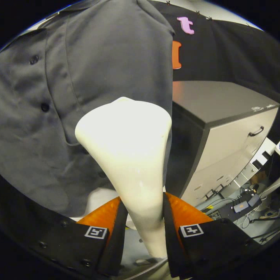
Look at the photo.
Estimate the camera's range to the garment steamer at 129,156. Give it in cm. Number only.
10.9
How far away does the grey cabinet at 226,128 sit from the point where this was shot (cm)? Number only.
22.7
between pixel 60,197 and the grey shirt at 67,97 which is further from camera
pixel 60,197
